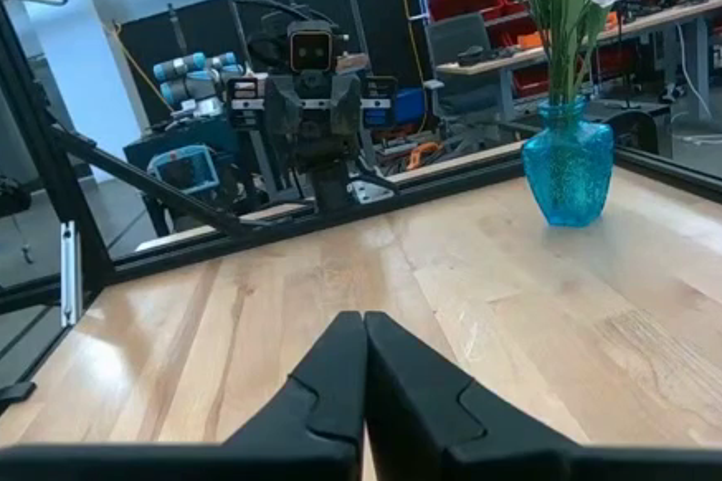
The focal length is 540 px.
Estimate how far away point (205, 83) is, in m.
2.748
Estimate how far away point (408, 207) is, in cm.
75.9
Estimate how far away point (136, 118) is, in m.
4.962
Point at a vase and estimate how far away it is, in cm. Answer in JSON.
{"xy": [567, 154], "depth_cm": 52.9}
